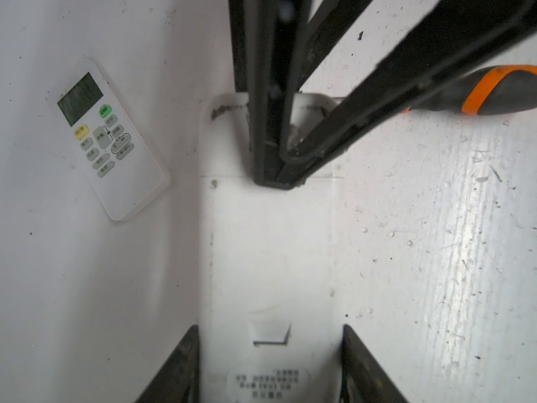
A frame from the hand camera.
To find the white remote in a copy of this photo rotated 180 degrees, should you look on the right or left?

right

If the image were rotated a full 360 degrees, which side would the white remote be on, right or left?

left

